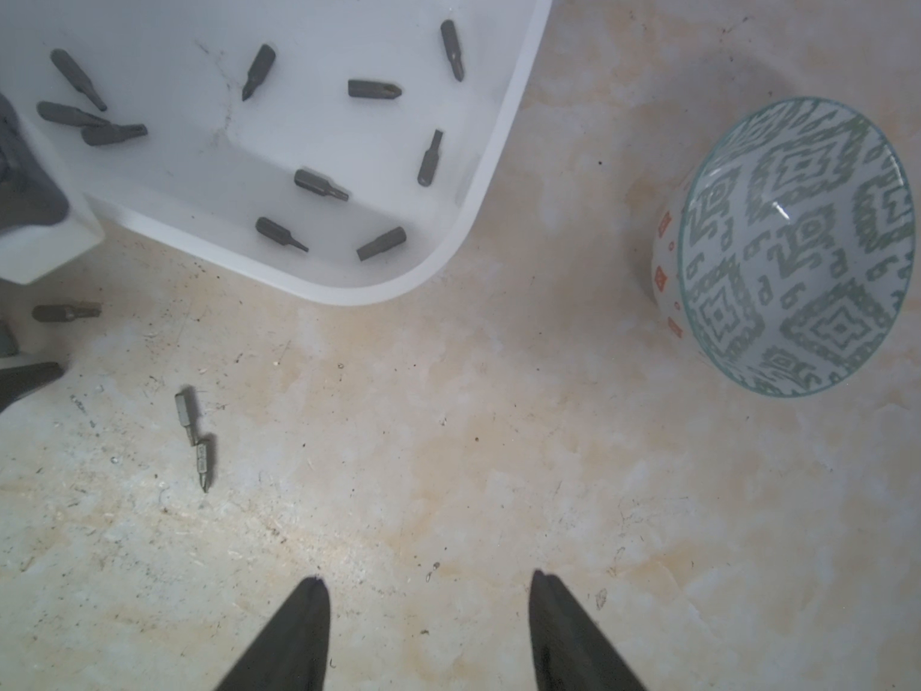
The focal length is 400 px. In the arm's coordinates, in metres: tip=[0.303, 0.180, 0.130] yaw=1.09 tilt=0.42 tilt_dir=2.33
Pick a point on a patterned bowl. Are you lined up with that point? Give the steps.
Patterned bowl: pixel (785, 238)
Going straight down, the gripper lands at: (402, 434)
Offset right in the image ≈ 0.205 m
Offset up in the image ≈ 0.097 m
Image right, in the arm's axes = (cos(yaw), sin(yaw)) = (cos(1.09), sin(1.09)) = (0.462, 0.887)
Image up, in the arm's axes = (-sin(yaw), cos(yaw)) = (-0.887, 0.462)
Move = offset right · image right + offset up · image up = 0.205 · (0.462, 0.887) + 0.097 · (-0.887, 0.462) = (0.009, 0.227) m
Goal = tip + move = (0.303, 0.180) + (0.009, 0.227) = (0.312, 0.407) m
Distance to move = √(0.009² + 0.227²) = 0.227 m
Lined up (within 0.02 m)? 0.227 ≥ 0.02, so no
